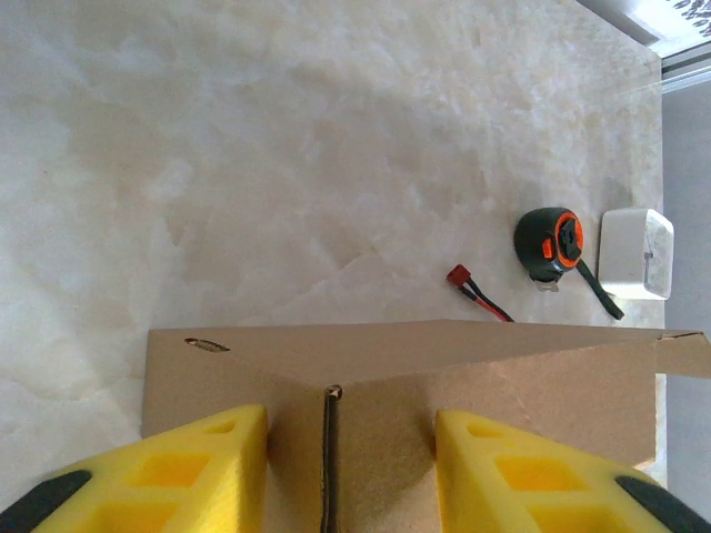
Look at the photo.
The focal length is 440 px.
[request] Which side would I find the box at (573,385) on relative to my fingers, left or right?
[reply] Right.
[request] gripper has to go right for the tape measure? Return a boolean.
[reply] True
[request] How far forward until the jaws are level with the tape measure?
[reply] 24.7 cm.
